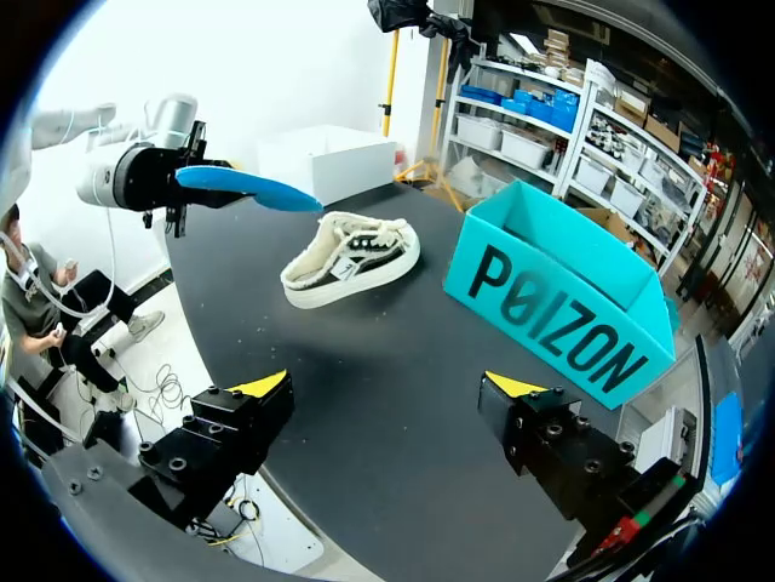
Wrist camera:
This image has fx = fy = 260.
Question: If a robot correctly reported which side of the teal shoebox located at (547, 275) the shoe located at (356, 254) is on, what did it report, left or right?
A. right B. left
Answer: B

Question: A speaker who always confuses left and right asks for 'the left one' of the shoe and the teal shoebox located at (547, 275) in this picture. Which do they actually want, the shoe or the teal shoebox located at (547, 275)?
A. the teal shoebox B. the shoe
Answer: A

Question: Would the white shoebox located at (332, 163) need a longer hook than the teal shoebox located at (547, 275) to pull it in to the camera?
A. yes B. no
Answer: A

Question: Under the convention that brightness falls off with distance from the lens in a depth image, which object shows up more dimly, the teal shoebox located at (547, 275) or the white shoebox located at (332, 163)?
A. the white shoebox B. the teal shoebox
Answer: A

